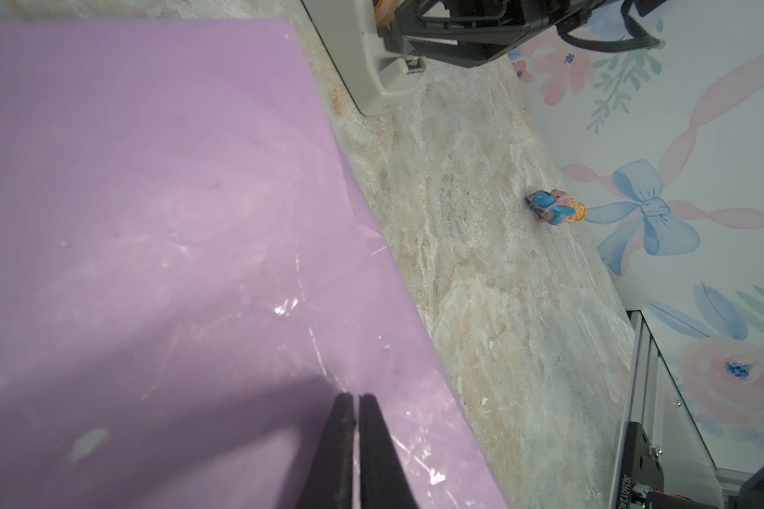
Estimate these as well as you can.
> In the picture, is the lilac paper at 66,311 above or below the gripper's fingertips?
The lilac paper at 66,311 appears above the gripper's fingertips in the picture.
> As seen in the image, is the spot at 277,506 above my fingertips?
No.
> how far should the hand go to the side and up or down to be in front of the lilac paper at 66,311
Shift 5.1 cm to the left and 4.9 cm up.
